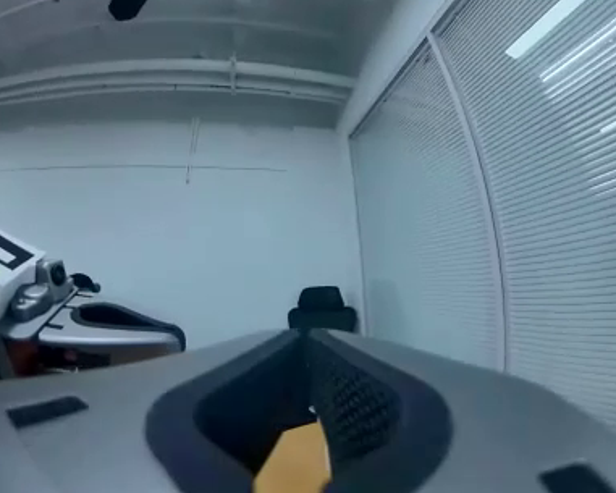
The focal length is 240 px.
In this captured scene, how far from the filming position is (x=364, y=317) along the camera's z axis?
6.128 ft

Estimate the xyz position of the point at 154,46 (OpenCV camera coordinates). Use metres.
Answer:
(-1.583, -1.988, 1.714)

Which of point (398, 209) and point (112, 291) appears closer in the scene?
point (398, 209)

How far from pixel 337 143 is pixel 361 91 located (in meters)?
0.64

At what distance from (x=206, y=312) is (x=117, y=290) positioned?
736 millimetres

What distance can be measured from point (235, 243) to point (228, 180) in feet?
1.82

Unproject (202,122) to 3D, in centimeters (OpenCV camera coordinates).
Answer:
(-98.9, -114.3, 197.4)

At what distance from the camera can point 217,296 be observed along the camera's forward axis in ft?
6.10

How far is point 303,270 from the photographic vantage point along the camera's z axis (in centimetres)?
206.3

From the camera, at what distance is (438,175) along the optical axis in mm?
1093

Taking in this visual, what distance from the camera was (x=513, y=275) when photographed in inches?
29.50

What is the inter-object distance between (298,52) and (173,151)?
1.64 meters

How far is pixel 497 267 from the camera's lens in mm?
806

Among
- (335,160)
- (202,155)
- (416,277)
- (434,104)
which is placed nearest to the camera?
(434,104)

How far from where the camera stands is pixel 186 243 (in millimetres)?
1835

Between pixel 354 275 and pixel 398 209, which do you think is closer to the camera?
pixel 398 209

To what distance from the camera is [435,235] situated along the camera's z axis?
1.15m

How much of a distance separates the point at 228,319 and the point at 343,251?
3.664ft

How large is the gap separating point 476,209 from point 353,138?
1392 mm

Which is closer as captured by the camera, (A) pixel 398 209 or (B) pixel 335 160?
(A) pixel 398 209

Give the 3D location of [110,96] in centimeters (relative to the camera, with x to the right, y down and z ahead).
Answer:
(-197.1, -142.0, 171.5)

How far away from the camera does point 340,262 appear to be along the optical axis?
2.15m

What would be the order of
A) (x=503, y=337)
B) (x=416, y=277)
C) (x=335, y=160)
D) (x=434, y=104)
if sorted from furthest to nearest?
(x=335, y=160)
(x=416, y=277)
(x=434, y=104)
(x=503, y=337)
